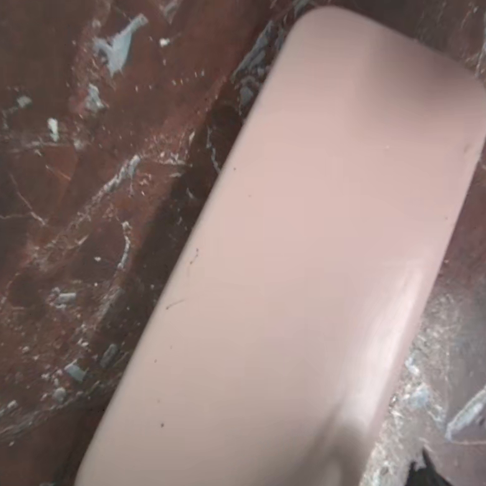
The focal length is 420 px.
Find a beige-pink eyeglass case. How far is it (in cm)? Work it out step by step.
Position in the image: (227, 455)
Edges: (176, 266), (399, 370)
Apparent span = √((399 − 176)² + (370 − 266)²) = 246 px
Real span ≈ 6.6 cm
Distance from the camera = focal length × real span ÷ apparent span = 420 × 6.6 ÷ 246 = 11.3 cm
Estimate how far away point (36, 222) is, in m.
0.149
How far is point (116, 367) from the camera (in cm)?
14.2
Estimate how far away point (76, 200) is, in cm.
15.1
